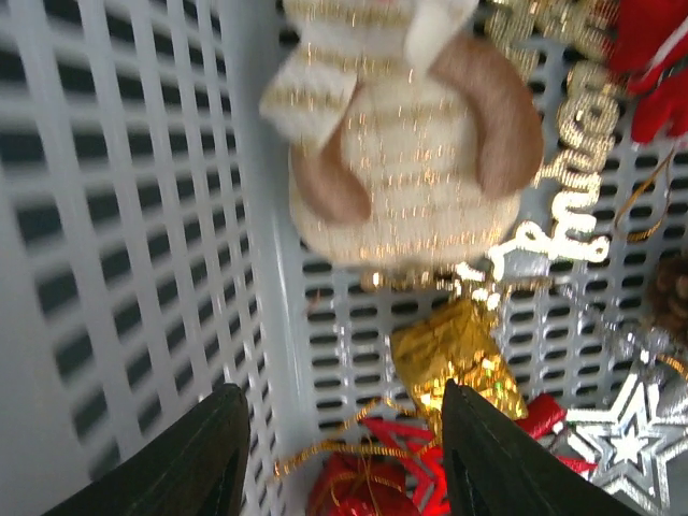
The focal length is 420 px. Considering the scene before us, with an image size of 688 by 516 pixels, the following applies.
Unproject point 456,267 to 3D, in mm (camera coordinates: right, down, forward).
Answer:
(40, 2, 153)

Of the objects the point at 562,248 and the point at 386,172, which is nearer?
the point at 386,172

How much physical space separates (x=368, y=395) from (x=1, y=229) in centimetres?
13.2

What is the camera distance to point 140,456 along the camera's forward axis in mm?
62

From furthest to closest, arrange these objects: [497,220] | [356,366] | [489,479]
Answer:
[356,366] → [497,220] → [489,479]

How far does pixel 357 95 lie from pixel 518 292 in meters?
0.10

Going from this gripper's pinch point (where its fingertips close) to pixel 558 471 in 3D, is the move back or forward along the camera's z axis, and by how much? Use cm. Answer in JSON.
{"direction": "back", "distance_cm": 3.8}

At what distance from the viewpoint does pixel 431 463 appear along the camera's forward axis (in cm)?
16.3

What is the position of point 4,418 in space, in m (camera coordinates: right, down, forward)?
(-0.053, 0.024, 0.065)

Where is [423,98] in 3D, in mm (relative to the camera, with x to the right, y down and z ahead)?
(23, -48, 124)

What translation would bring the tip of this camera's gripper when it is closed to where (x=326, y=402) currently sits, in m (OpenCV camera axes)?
(-0.008, 0.022, 0.069)

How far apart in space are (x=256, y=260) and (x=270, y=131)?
43 mm

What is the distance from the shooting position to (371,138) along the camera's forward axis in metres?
0.13

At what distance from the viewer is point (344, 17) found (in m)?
0.12

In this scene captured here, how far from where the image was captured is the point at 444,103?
12.7 cm

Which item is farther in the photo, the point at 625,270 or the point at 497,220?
the point at 625,270

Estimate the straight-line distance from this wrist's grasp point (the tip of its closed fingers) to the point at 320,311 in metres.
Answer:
0.06

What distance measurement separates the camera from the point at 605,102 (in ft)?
0.47

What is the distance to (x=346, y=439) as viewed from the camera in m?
0.17

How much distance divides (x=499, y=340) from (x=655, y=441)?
9.1 centimetres

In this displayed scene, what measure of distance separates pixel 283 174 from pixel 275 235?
0.069 ft

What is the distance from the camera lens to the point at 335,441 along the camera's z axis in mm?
169

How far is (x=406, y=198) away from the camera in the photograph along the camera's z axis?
0.449 feet

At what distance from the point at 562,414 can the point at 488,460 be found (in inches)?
4.77

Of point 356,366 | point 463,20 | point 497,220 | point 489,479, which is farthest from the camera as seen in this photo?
point 356,366

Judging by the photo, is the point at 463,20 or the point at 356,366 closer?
the point at 463,20

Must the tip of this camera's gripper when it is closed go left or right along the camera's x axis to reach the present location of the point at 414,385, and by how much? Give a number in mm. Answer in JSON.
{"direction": "right", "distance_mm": 22}
